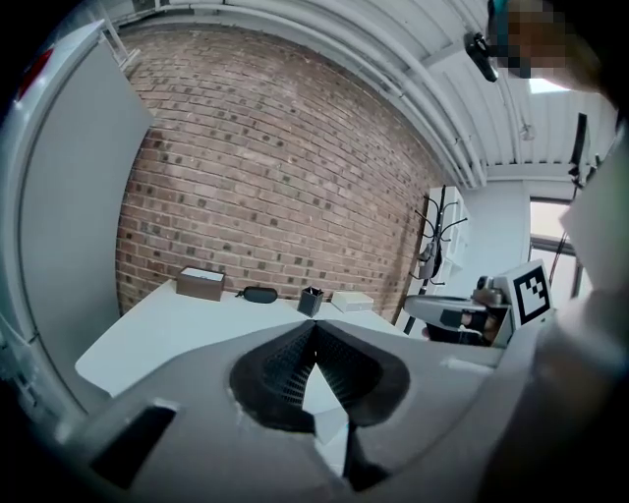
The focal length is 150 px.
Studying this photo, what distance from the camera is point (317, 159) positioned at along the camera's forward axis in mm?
787

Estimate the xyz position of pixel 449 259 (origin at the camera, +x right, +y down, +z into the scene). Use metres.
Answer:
(1.229, 0.109, 1.081)

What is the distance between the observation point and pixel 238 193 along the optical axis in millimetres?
649

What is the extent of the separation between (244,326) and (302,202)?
2.135 ft

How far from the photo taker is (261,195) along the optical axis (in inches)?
27.51

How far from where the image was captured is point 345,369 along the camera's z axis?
66 mm

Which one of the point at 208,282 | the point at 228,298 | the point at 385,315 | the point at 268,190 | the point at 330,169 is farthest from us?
the point at 385,315

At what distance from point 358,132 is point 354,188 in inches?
16.91

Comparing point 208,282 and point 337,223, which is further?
point 337,223

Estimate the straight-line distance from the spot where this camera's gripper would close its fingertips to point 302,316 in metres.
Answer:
0.630

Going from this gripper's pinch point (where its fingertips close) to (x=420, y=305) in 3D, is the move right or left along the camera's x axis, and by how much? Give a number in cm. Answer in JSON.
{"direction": "right", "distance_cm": 12.3}

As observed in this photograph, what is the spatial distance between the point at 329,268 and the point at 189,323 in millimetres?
766

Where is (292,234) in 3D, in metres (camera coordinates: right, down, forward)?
(-0.122, -0.074, 0.796)

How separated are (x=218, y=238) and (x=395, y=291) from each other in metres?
1.470

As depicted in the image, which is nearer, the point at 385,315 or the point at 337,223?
the point at 337,223

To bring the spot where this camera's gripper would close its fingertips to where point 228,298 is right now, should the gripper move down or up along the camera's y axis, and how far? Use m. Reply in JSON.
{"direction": "down", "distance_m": 0.186}

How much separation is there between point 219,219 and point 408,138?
171.8cm

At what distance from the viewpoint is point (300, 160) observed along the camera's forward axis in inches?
29.40

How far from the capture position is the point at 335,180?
2.803ft

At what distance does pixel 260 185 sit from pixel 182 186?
387 mm

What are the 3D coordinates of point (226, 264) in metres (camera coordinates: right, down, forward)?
(-0.441, 0.084, 0.676)

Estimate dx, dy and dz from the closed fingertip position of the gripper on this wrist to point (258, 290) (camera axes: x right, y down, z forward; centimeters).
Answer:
(-27.8, 15.2, 56.8)

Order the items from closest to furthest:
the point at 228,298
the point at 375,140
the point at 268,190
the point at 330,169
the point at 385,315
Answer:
1. the point at 228,298
2. the point at 268,190
3. the point at 330,169
4. the point at 375,140
5. the point at 385,315

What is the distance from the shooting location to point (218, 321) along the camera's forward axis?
1.474 feet

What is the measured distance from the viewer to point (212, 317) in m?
0.455

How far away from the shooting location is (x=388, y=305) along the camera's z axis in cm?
127.9
